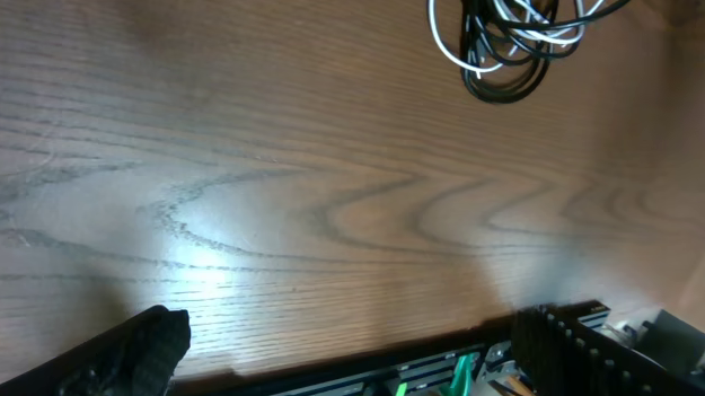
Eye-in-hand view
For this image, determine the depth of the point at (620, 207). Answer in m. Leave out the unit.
0.521
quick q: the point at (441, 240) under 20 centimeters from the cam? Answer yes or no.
no
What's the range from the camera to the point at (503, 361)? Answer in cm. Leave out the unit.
47.8
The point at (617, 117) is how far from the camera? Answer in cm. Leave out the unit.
42.8
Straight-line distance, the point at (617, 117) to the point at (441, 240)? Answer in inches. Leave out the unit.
10.5
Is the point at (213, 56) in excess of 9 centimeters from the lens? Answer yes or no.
yes
